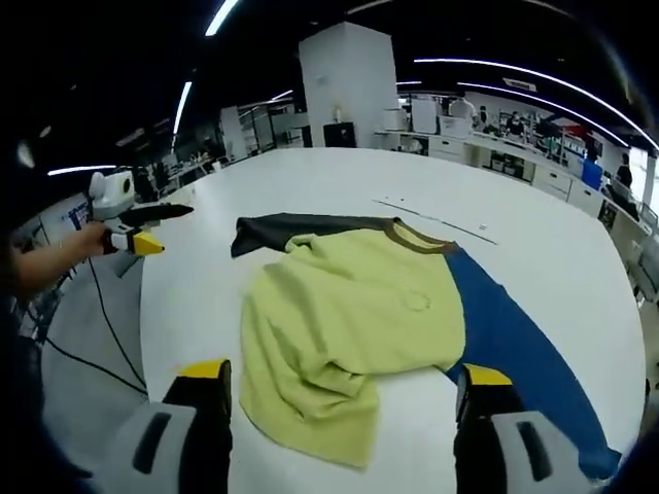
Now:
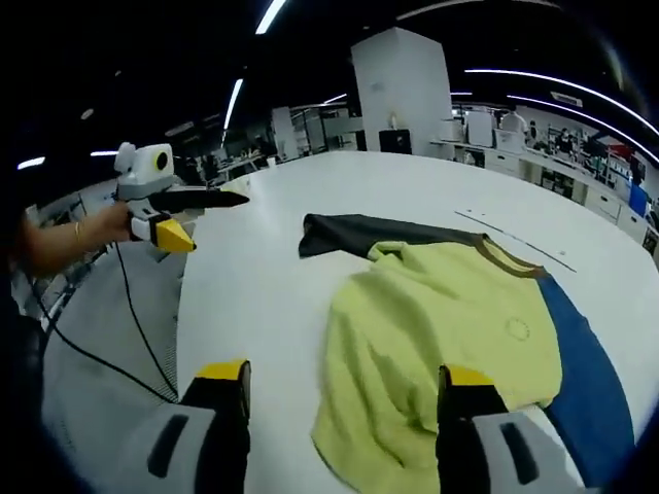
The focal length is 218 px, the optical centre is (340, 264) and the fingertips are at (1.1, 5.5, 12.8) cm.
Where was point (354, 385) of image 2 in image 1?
[261, 355]
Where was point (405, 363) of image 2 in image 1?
[294, 334]
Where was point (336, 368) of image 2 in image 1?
[248, 343]
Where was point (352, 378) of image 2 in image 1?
[259, 350]
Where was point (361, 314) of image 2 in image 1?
[267, 298]
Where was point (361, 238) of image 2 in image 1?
[282, 234]
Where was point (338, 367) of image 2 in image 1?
[249, 342]
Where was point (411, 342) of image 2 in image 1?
[301, 318]
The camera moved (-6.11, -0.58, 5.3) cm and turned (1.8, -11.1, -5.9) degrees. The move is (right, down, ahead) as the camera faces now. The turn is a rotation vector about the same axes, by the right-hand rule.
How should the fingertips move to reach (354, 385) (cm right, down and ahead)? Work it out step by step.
Same point in image 1: (261, 355)
Lens distortion: too large to triangulate
Estimated depth ≈ 15.1 cm
Right of the camera ≈ 1.1 cm
Down from the camera ≈ 9.5 cm
Offset = (right, down, depth) − fingertips = (1.1, 9.5, 15.1) − (1.1, 5.5, 12.8) = (0.0, 4.0, 2.3) cm
Between the fingers? no
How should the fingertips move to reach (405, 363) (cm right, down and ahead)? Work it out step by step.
Same point in image 1: (294, 334)
Lens distortion: too large to triangulate
Estimated depth ≈ 13.9 cm
Right of the camera ≈ 4.6 cm
Down from the camera ≈ 7.1 cm
Offset = (right, down, depth) − fingertips = (4.6, 7.1, 13.9) − (1.1, 5.5, 12.8) = (3.5, 1.6, 1.1) cm
Between the fingers? maybe
